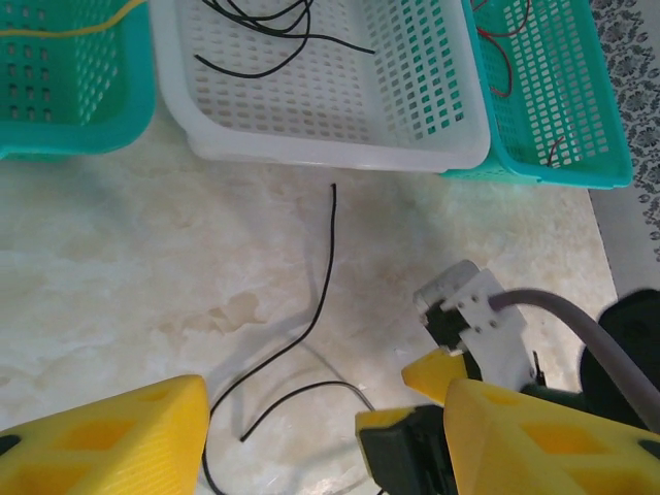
If the teal basket at (78, 93) were dragged vertically to the bottom of the photo, would the bottom-right quarter contain it?
no
If the left and right halves of the photo were swapped, would the part of the teal basket at (78, 93) end up in the right half?
yes
